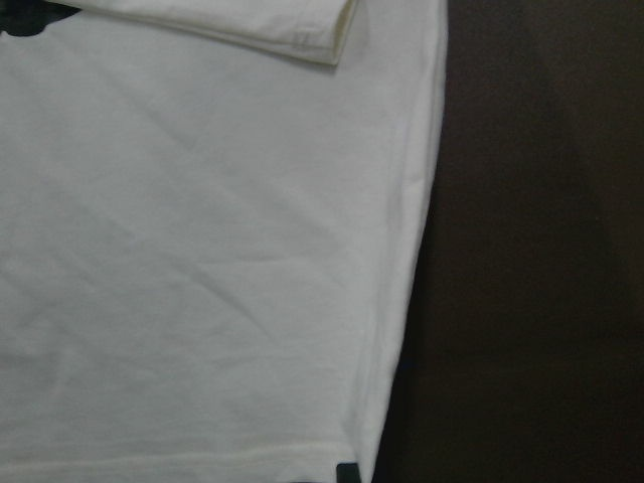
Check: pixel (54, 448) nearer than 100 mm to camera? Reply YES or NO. NO
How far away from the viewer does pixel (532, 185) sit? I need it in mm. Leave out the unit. 200
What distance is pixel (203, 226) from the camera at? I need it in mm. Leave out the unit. 237
